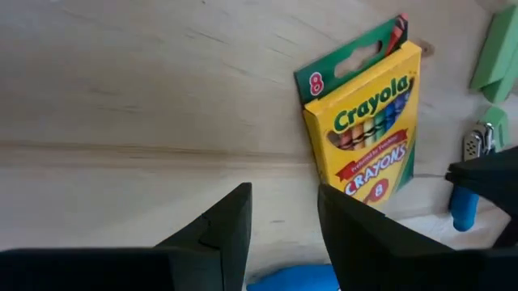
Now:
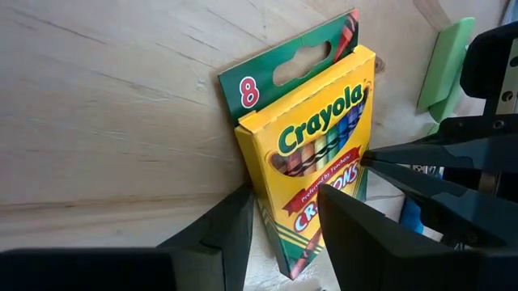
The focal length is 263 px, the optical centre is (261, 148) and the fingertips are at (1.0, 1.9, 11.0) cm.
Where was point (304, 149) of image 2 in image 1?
[355, 128]
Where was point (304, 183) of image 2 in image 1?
[354, 157]
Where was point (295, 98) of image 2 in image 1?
[349, 88]
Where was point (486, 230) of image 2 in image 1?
out of view
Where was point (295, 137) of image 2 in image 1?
[347, 118]
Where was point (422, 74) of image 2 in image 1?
[475, 57]
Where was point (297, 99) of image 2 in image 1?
[350, 89]
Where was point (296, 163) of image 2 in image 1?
[348, 139]
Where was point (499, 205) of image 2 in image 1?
out of view
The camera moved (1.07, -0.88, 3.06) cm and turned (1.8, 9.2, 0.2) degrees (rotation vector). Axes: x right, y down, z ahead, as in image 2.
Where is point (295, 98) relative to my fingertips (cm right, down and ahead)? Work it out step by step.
Match in image 1: (349, 88)
Lens distortion: small
With the camera's turn undone = (349, 88) rotated by (-1.8, -9.2, -0.2) degrees = (303, 99)
Parallax in x = 303 − 295 = 8 px, too small to triangulate
Estimated depth ≈ 9.4 cm
Right of the camera = (x − centre x) × depth ÷ focal length = (295 − 261) × 9.4 ÷ 263 = 1.2 cm
Down from the camera = (y − centre y) × depth ÷ focal length = (98 − 148) × 9.4 ÷ 263 = -1.8 cm
From the fingertips = (right, down, depth) − fingertips = (1.2, -1.8, 9.4) − (1.0, 1.9, 11.0) = (0.2, -3.7, -1.6) cm
Would the fingertips close on that exact spot? no
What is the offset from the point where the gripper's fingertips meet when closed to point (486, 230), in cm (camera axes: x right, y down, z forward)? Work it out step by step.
Match in image 1: out of view, so can't triangulate
Estimated depth ≈ 13.6 cm
Right of the camera ≈ 11.8 cm
Down from the camera ≈ 4.3 cm
From the fingertips = (right, down, depth) − fingertips = (11.8, 4.3, 13.6) − (1.0, 1.9, 11.0) = (10.8, 2.4, 2.6) cm
Would the fingertips close on that exact spot? no
